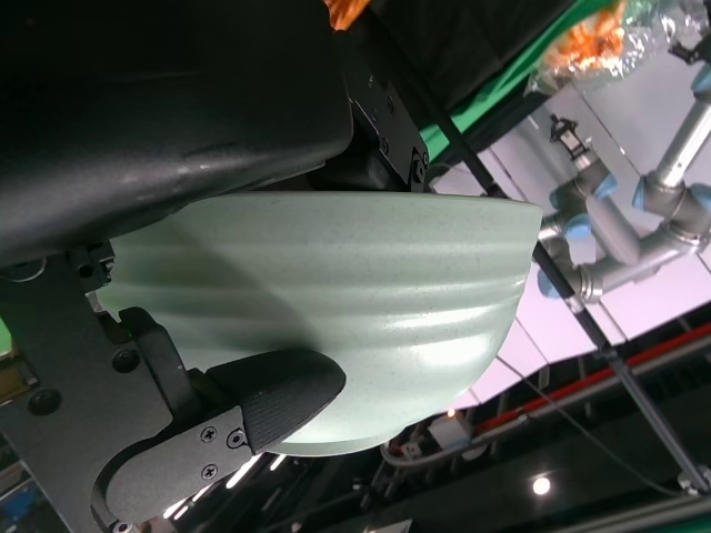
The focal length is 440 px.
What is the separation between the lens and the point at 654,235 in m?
1.374

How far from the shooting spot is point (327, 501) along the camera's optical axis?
4.950m

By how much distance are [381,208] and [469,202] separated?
2.2 centimetres

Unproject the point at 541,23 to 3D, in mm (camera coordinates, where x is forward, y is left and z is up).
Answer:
(675, -281, 385)

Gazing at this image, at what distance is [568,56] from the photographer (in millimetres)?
743

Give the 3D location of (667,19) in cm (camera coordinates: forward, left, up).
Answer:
(67.2, -47.6, 39.1)

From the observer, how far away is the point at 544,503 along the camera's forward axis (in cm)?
323.7

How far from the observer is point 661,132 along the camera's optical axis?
1.441m

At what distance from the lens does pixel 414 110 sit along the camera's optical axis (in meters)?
0.782

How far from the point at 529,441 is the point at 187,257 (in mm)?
4727

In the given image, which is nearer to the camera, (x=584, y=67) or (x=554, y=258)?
(x=584, y=67)

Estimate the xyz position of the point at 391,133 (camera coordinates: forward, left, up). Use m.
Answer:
(0.113, -0.007, 0.035)

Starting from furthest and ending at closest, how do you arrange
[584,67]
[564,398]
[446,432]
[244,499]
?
[244,499]
[446,432]
[564,398]
[584,67]

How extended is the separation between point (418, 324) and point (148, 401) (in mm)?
63

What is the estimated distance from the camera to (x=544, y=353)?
1.923m

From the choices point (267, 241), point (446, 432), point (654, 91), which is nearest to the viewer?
point (267, 241)

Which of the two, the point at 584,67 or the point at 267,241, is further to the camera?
the point at 584,67

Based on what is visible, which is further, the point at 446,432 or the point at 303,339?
the point at 446,432

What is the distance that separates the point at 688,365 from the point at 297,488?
4.583 m

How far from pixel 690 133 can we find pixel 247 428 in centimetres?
145.3

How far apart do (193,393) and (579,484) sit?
12.571 feet

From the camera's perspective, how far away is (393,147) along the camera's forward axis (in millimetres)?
114

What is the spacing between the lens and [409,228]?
0.096 metres
